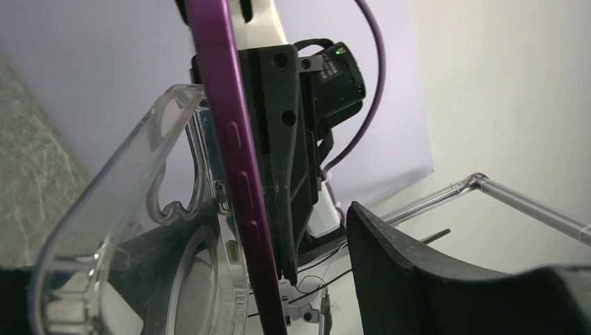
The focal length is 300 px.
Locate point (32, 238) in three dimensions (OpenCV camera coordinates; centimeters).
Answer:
(-41.6, 10.9, 47.1)

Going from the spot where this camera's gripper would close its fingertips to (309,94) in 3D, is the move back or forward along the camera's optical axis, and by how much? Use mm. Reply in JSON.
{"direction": "forward", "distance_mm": 46}

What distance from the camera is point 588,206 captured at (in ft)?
4.136

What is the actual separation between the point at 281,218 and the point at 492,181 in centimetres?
90.7

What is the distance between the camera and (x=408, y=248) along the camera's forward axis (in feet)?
0.287

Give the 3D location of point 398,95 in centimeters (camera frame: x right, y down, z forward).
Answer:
(29.6, -21.0, 85.1)

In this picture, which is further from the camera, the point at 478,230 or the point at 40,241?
the point at 478,230

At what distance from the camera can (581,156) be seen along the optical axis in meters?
1.152

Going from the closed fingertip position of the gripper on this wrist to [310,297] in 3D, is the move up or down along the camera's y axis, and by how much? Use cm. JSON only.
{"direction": "down", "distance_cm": 37.2}

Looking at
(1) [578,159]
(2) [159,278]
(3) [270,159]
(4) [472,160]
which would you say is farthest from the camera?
(1) [578,159]

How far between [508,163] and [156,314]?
1299mm

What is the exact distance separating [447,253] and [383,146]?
57.7 cm

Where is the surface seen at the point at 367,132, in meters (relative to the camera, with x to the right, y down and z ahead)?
(0.209, -0.104, 0.864)

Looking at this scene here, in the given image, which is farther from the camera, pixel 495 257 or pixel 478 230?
pixel 495 257

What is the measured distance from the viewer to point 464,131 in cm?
98.3

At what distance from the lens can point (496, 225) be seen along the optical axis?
117.6 centimetres

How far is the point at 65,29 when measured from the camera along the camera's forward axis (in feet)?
2.010

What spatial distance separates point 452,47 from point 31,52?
3.403ft

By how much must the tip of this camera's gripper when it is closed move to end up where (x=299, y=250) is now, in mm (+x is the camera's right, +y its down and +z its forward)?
(14, 118, 353)

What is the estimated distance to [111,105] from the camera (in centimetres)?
67.5

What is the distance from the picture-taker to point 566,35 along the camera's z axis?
941 mm

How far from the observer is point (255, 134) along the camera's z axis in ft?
0.494

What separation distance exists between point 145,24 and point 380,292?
0.727 m

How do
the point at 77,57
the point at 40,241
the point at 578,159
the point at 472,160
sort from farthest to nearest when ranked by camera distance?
1. the point at 578,159
2. the point at 472,160
3. the point at 77,57
4. the point at 40,241

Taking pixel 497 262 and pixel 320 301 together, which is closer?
pixel 320 301

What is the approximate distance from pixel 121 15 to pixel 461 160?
1.058 meters

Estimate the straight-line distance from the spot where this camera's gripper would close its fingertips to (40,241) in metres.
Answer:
0.534
